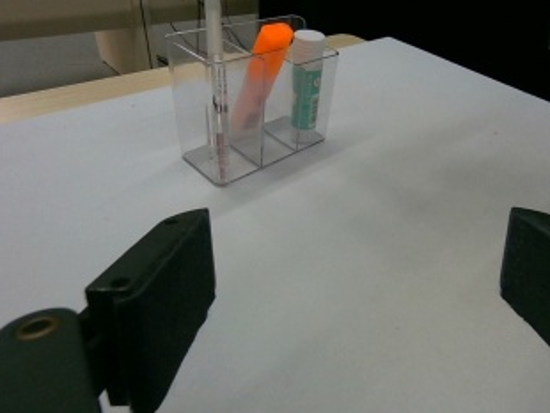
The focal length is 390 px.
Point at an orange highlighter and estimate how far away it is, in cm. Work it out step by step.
Location: (277, 32)
Edges: (239, 130), (279, 24)
Apparent size = √((279 - 239)² + (130 - 24)²) = 113 px
True size ≈ 8.3 cm
Depth = focal length × true size / apparent size = 390 × 8.3 / 113 = 28.6 cm
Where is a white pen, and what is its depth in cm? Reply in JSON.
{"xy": [213, 38], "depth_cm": 28.1}
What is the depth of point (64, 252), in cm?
23.7
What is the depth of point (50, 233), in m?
0.25
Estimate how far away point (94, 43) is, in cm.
211.7
